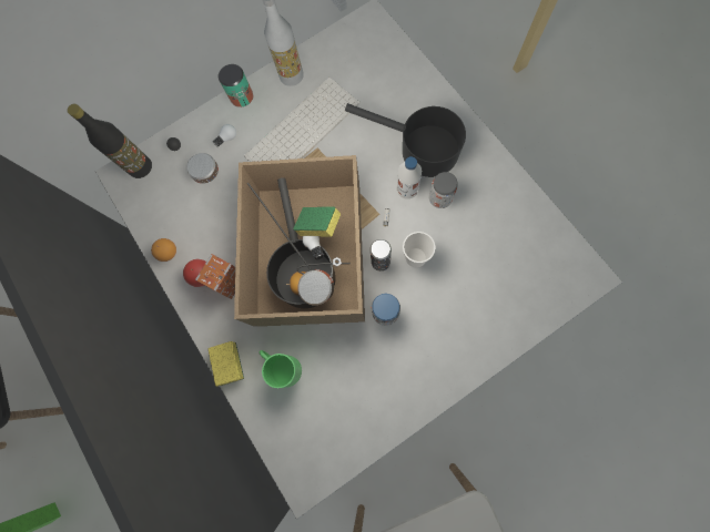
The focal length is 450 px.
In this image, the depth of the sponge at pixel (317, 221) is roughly 1.09 meters.
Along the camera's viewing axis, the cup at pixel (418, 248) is 1.24 meters out.
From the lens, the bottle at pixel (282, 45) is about 1.22 meters away.
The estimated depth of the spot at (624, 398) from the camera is 1.74 meters.
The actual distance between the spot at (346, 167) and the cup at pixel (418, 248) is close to 0.29 meters.
